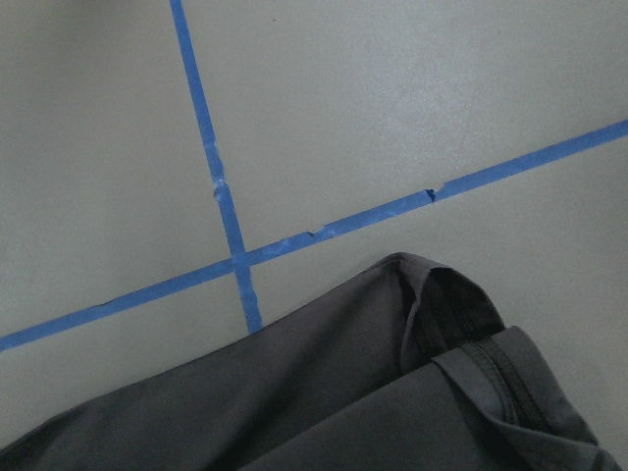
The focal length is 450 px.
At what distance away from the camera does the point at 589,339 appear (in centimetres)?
23.8

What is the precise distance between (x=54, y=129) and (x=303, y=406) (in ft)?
0.96

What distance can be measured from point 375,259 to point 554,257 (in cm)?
10.1

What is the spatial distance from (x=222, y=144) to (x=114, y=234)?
98mm

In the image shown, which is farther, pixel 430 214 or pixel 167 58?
pixel 167 58

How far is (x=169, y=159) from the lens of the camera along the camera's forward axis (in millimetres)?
331

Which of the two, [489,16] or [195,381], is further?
[489,16]

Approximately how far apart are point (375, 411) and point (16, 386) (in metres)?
0.23

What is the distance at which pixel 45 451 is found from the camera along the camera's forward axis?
261 millimetres

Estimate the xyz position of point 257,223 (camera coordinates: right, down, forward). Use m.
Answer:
(-0.038, -0.007, 0.300)

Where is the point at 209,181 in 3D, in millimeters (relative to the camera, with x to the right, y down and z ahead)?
(-74, -37, 318)

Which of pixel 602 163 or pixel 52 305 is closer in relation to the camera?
pixel 602 163

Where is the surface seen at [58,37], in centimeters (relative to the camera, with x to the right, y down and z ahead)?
(-22.8, -17.4, 40.1)

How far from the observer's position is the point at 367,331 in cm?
25.4

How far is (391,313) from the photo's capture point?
25.3 centimetres

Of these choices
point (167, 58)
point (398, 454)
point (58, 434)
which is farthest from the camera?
point (167, 58)

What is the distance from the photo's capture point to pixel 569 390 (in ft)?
0.76

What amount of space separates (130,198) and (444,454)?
259 millimetres

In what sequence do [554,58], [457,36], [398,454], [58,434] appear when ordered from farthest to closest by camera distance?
[457,36] → [554,58] → [58,434] → [398,454]

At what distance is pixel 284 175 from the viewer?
0.31 metres

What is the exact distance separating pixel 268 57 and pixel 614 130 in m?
0.24

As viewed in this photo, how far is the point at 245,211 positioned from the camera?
0.30 m

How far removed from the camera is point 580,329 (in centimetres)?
24.1
